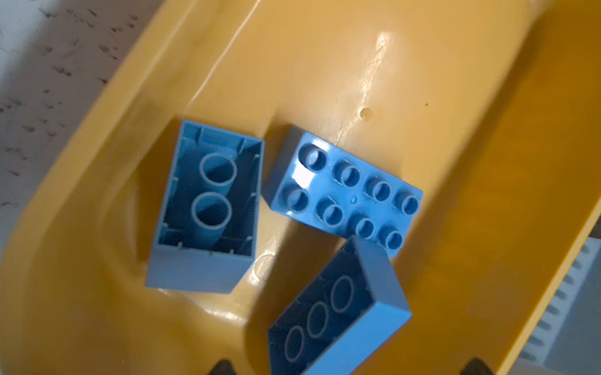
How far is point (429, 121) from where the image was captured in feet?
0.602

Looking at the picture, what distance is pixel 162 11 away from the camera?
0.087 metres

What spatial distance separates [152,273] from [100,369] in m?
0.028

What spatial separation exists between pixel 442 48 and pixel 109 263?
0.165 metres

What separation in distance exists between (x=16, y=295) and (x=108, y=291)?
55mm

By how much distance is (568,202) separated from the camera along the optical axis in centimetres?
14.9

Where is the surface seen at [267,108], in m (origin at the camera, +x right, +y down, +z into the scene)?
(-0.013, -0.031, 0.162)

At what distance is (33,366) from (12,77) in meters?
0.090

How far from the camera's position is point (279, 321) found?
173mm

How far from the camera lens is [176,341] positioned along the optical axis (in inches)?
6.25

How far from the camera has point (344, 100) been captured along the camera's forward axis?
169mm

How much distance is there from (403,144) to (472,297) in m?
0.072

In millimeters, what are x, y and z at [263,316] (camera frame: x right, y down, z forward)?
(-15, 54, 184)

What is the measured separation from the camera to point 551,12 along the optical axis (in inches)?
7.06

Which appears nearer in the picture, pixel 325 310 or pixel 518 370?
pixel 325 310

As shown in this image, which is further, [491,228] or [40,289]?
[491,228]

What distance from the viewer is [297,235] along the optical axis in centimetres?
17.9

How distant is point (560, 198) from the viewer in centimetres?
15.2

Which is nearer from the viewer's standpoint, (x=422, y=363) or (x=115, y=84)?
(x=115, y=84)

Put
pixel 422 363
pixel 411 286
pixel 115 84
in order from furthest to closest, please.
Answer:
pixel 411 286
pixel 422 363
pixel 115 84

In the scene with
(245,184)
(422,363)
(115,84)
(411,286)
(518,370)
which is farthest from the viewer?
(518,370)

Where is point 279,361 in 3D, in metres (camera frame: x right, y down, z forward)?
(-0.007, 0.066, 0.165)

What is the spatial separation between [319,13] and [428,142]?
0.079 m
